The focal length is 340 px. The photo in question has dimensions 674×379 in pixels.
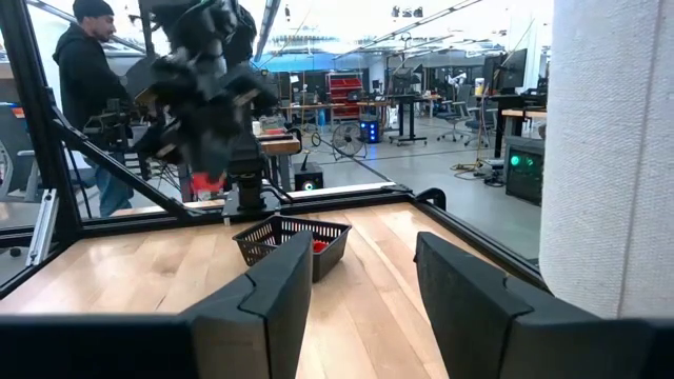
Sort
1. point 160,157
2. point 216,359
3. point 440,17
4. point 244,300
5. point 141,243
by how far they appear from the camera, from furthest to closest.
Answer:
point 440,17 > point 141,243 > point 160,157 > point 244,300 > point 216,359

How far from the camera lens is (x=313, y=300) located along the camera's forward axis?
44.5 cm

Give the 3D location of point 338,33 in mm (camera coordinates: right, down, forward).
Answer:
(35, -2137, 4662)

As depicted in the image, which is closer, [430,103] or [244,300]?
[244,300]

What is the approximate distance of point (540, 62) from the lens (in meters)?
3.510

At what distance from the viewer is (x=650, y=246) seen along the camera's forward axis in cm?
11.3

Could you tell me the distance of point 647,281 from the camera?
11.6cm

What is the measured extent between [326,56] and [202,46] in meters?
4.653

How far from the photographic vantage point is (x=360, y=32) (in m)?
4.698

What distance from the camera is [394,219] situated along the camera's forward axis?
713 mm

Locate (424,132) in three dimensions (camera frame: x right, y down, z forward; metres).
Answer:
(1.434, -0.929, 5.528)

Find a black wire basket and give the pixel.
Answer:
(284,231)

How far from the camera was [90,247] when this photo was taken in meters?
0.644

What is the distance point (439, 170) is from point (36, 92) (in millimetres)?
4431

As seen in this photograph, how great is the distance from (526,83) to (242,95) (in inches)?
156.15

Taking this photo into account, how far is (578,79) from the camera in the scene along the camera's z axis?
0.401 feet

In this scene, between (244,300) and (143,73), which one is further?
(143,73)
